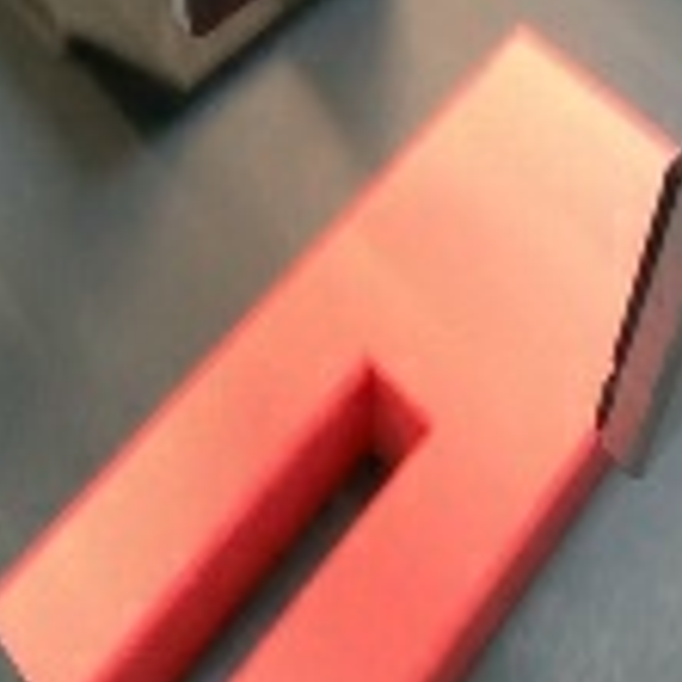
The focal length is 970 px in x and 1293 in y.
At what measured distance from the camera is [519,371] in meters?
0.18

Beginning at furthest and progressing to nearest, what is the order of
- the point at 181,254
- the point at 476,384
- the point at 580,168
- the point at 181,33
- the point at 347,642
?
the point at 181,33 → the point at 181,254 → the point at 580,168 → the point at 476,384 → the point at 347,642

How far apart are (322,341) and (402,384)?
0.02m

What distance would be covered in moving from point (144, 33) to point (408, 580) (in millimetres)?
140

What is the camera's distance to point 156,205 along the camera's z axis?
0.775 feet

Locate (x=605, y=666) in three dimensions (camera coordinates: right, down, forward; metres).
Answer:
(0.051, 0.047, 0.184)

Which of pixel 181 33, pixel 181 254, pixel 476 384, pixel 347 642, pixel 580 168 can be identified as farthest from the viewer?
pixel 181 33

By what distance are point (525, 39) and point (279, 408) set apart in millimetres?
93

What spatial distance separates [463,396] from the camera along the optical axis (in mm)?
183

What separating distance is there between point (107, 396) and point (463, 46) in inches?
4.66

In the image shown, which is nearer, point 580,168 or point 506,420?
point 506,420

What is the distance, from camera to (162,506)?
0.17 m

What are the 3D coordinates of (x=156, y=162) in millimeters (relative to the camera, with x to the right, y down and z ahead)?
(-46, -33, 242)

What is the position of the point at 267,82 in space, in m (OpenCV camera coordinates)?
(-0.019, -0.051, 0.254)

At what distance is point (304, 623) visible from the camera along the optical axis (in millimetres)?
163

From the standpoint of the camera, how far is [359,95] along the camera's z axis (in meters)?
0.25

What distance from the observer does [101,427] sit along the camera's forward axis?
20.9 centimetres

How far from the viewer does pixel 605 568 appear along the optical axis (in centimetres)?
19.3

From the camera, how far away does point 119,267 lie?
228 millimetres

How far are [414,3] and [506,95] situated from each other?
0.06 metres

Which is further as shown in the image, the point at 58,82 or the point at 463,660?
the point at 58,82

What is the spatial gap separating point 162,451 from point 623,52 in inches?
6.01

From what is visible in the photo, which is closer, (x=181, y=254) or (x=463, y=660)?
(x=463, y=660)
